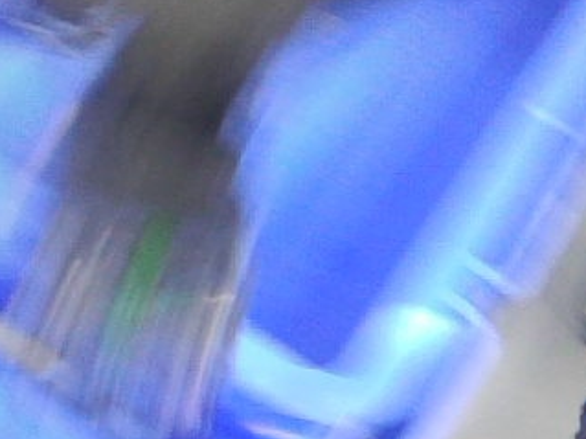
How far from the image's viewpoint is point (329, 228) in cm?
48.4

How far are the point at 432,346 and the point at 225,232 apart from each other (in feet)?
0.380

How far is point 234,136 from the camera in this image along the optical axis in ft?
0.557

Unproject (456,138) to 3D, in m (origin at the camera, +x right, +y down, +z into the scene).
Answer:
(0.094, -0.046, 0.530)

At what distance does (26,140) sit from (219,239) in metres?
0.306

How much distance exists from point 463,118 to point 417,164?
1.86 inches

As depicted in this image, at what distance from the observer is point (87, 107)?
174mm

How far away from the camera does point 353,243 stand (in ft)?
1.571

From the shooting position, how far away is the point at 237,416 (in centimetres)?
26.9

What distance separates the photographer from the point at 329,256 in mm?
474

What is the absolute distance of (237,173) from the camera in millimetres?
179

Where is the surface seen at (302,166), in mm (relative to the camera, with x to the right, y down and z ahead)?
(5, -30, 505)

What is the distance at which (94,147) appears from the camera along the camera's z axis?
6.87 inches

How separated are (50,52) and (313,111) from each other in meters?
0.152

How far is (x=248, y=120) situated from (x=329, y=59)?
389 millimetres

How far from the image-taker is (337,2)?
0.371 feet

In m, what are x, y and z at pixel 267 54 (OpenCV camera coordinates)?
(-0.004, -0.026, 0.145)
